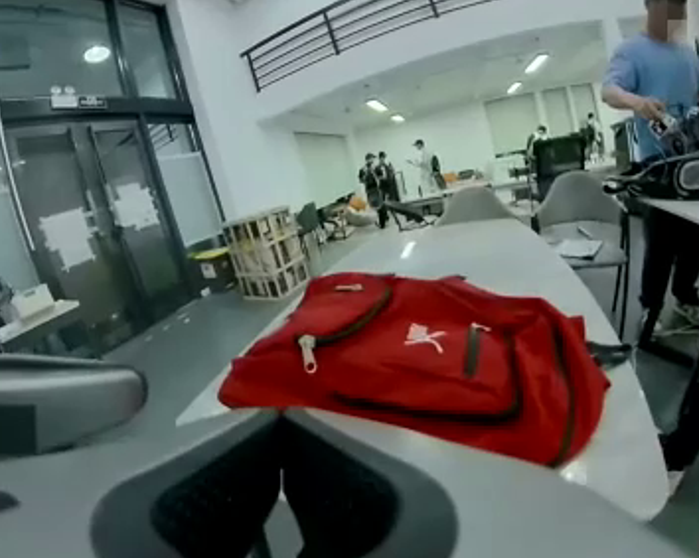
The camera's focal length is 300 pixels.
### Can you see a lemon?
Nope.

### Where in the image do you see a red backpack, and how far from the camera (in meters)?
(429,346), 0.36 m

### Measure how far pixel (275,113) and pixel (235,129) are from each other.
They're about 0.82 m apart.

